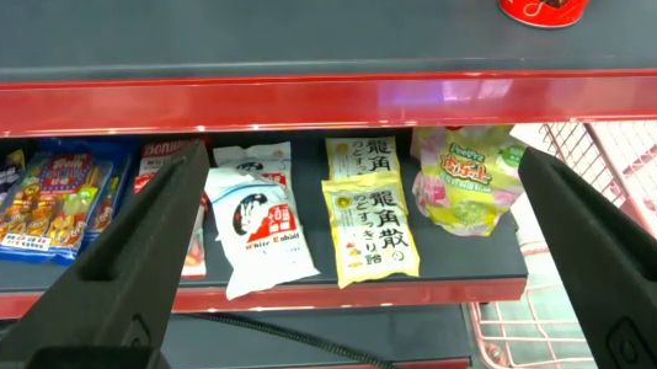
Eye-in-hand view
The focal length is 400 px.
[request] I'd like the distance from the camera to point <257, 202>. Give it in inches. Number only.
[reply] 23.4
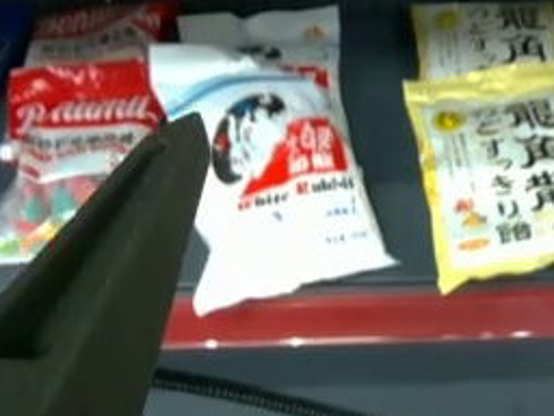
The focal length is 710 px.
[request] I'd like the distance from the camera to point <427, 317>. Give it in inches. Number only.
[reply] 18.4
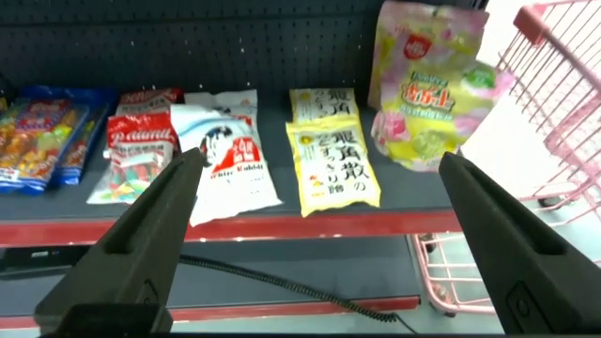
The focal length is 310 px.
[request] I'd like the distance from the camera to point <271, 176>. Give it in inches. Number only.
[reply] 19.4
